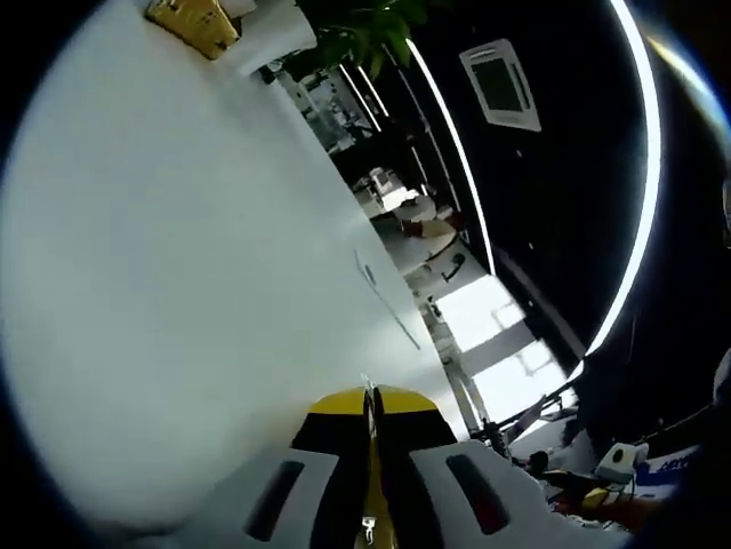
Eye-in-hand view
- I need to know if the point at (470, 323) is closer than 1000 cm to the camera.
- yes
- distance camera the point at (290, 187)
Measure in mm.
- Roughly 256 mm.
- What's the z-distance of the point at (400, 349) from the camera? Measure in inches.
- I'd say 14.6 in.
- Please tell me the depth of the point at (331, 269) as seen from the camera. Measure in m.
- Roughly 0.256 m from the viewpoint.
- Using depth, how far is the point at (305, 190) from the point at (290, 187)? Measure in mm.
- The distance is about 53 mm.
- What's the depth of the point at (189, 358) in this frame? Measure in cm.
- Close to 6.3 cm.
